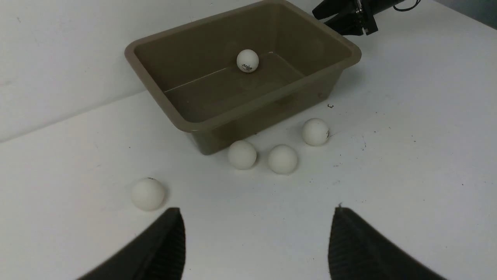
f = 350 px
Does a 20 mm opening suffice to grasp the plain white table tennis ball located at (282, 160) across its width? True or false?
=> False
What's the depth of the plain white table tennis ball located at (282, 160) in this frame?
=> About 46.8 cm.
